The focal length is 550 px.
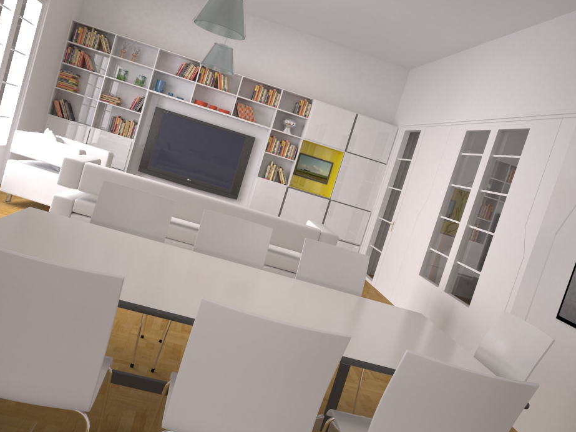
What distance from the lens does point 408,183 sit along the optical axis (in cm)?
803

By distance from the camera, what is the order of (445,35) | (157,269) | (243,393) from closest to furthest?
(243,393)
(157,269)
(445,35)

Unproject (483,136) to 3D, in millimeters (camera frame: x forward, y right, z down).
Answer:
(6280, 2224, -903)

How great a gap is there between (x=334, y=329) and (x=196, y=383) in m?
0.91

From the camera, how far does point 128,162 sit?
8.67 meters

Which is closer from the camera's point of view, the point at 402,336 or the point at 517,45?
the point at 402,336

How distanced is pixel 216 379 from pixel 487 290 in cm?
412

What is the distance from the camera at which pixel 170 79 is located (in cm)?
885

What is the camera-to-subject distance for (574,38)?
5023 mm

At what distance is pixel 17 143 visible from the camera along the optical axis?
6.16 m

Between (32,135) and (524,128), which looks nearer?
(524,128)

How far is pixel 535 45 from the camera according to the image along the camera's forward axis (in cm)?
565

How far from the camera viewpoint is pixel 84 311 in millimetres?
1609

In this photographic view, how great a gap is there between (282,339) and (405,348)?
1071mm

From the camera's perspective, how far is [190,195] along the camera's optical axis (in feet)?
16.6

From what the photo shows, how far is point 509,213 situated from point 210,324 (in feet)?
14.1

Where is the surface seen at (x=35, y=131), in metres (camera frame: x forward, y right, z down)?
(8.10, -3.71, -1.24)

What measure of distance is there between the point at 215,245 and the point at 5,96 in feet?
15.3

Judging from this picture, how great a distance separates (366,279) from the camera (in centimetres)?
859

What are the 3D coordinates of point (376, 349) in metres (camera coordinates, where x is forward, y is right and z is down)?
(2.38, 0.38, 0.57)

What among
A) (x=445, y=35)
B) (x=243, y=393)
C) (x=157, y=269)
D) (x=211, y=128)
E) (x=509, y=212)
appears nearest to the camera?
(x=243, y=393)

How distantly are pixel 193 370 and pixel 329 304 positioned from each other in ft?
4.34

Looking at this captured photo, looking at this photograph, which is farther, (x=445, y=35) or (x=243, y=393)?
(x=445, y=35)
